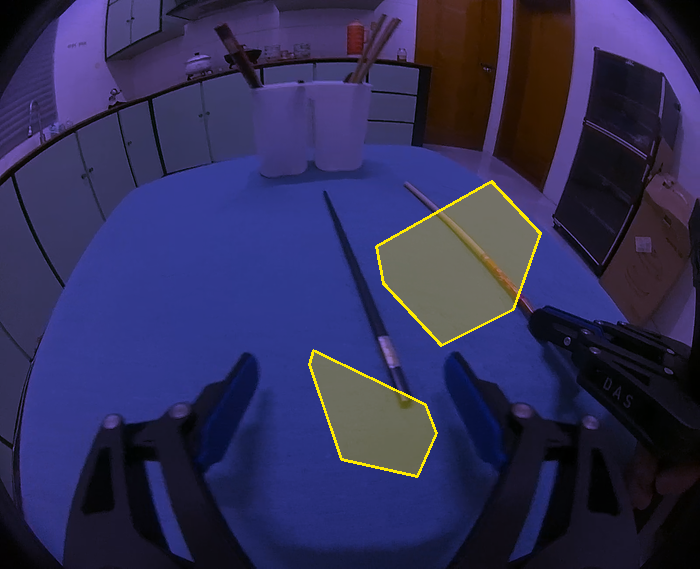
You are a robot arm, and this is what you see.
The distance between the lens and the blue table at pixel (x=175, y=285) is 182 mm.
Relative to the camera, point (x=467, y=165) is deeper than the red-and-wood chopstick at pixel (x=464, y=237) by 1727 mm.
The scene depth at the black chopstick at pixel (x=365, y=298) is 173 mm.
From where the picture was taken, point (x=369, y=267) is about 200 mm away.
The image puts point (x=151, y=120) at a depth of 1338 mm.
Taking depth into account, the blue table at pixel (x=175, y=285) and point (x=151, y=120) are 2251 mm apart.
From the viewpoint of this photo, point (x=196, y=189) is 313 mm away.
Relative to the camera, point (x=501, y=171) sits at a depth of 1971 mm.
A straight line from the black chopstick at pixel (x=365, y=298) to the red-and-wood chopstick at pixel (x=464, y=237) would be 122 mm long.
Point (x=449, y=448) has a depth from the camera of 107 mm.
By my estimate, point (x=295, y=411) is 121 mm from the camera.
